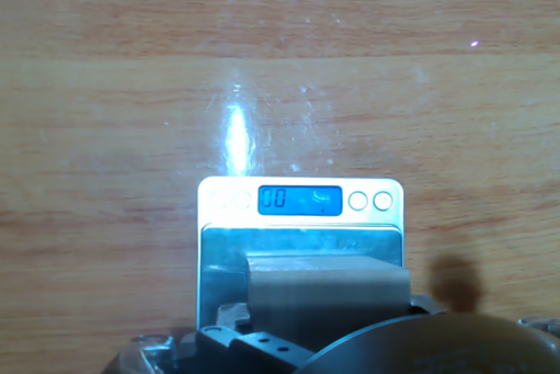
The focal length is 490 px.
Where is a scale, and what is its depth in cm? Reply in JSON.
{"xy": [282, 218], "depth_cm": 25.4}
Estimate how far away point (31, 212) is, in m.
0.268
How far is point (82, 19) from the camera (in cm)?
27.2
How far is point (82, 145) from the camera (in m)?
0.269
